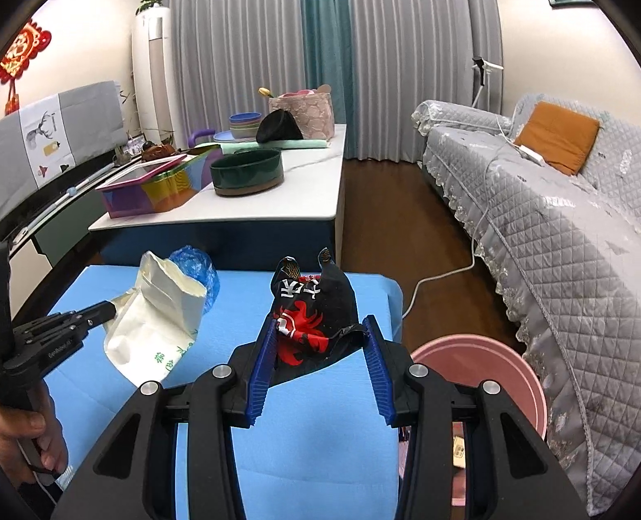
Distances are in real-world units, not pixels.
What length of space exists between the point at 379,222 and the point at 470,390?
1.160m

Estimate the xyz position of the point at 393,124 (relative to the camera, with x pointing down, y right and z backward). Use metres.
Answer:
(-1.130, 0.606, -1.829)

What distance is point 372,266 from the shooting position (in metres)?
0.917

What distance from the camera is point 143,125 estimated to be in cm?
144.9

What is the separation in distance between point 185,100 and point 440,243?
236.5 cm

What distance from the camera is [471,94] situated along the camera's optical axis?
1528mm

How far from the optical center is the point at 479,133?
123.2 centimetres

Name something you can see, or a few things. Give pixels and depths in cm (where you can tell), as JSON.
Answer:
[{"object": "white cable", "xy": [442, 276]}, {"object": "grey quilted sofa", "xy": [566, 223]}, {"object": "pink bin", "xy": [496, 363], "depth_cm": 29.9}]

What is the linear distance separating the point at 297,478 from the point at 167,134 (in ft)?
7.189

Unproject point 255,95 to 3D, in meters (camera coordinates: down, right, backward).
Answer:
(-1.407, -0.550, -1.768)

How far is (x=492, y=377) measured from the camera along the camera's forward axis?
0.305 metres

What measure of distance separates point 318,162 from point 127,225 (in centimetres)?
45.9

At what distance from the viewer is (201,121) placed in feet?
6.238

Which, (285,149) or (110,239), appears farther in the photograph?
(285,149)

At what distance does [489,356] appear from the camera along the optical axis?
306mm

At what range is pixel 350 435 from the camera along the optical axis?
0.666 feet

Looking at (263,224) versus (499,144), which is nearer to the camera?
(263,224)

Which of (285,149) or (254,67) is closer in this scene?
(285,149)
